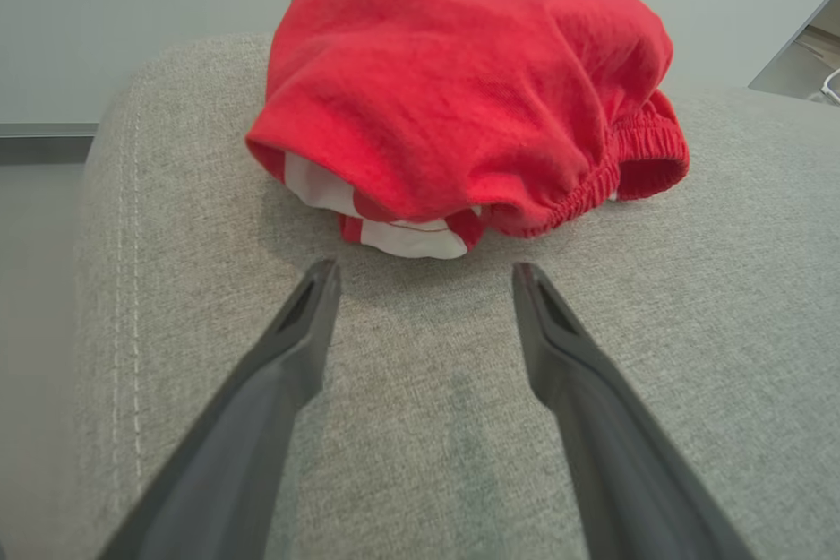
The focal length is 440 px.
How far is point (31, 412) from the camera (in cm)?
38.6
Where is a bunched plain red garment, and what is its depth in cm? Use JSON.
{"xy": [464, 78], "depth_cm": 11.0}
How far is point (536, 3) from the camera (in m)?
0.12
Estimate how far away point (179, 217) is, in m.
0.17
